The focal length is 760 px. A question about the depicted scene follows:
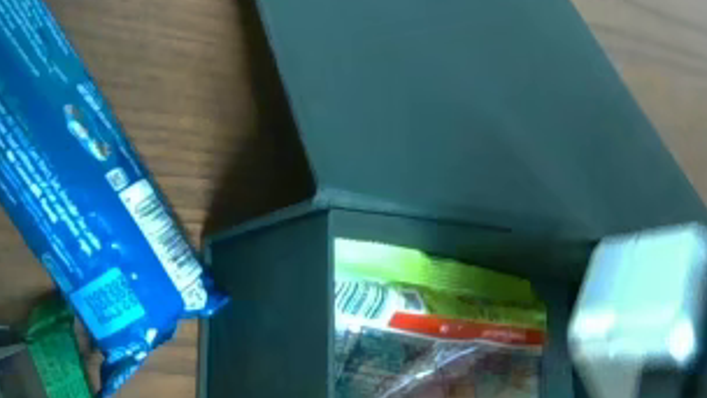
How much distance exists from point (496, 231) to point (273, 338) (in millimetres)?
87

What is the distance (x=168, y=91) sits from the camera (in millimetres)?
288

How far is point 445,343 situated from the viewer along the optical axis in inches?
12.09

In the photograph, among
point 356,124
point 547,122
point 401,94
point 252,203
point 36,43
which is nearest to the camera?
point 36,43

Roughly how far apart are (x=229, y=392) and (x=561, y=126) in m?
0.176

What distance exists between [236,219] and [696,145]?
1.038ft

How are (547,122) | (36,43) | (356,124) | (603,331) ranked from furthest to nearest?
1. (547,122)
2. (356,124)
3. (36,43)
4. (603,331)

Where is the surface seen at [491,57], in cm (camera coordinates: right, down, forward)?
(5.7, -6.1, 33.7)

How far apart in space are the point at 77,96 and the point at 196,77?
0.246ft

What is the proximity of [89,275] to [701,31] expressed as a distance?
1.424 feet

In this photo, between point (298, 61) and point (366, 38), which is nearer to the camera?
point (298, 61)

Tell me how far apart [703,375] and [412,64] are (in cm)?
16.3

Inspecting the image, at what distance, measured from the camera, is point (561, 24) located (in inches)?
15.65

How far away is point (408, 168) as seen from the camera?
10.09 inches

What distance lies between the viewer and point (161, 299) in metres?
0.229

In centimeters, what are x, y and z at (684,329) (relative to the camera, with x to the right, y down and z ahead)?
(6.7, 2.7, 17.0)

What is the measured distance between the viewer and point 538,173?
30.0 cm

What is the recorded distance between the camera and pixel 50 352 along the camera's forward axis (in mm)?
227

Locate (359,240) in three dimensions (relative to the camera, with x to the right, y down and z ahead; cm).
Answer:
(0.1, 1.5, 27.2)

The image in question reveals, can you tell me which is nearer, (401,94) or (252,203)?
(401,94)

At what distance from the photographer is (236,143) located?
302mm

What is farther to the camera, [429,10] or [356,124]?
[429,10]

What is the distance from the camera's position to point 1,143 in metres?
0.212
